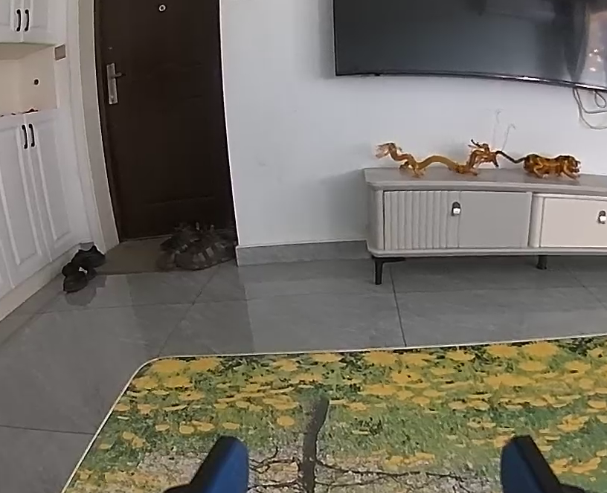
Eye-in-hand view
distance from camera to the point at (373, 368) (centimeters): 43.9
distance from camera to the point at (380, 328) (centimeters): 144.0
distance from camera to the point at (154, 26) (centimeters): 238.2
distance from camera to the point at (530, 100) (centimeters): 174.1
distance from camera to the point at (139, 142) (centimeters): 259.6
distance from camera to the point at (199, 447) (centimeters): 35.0
